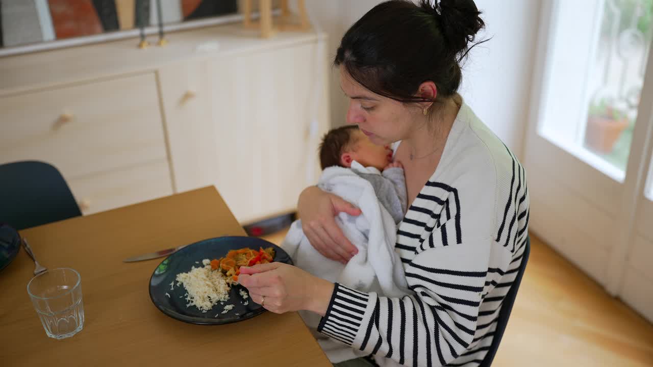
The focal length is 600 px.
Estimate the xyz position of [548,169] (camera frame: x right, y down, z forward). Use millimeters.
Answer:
(967, -59, 2629)

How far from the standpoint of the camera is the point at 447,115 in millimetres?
1266

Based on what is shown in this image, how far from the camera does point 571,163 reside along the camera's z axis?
2.49m

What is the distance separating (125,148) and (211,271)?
1484 mm

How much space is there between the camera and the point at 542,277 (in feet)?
8.23

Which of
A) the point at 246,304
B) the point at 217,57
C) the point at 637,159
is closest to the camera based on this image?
the point at 246,304

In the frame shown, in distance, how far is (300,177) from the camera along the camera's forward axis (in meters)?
2.91

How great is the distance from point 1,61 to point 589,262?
102 inches

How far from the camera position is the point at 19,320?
1.15 meters

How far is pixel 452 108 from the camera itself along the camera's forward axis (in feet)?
4.17

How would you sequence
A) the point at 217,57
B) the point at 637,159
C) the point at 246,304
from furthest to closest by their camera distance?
1. the point at 217,57
2. the point at 637,159
3. the point at 246,304

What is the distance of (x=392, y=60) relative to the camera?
3.64 feet

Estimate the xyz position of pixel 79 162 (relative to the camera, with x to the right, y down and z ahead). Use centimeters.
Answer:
(-101, -8, 248)

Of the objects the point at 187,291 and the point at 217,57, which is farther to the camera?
the point at 217,57

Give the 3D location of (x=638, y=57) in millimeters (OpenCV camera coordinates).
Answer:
(1161, -469, 2244)

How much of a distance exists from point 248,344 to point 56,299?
358 mm

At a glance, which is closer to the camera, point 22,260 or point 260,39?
point 22,260

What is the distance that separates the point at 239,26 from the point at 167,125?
25.6 inches

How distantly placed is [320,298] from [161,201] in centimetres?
63

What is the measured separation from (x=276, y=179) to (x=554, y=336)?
1383 millimetres

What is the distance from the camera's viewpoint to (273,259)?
124 centimetres

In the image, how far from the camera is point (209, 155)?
268 centimetres
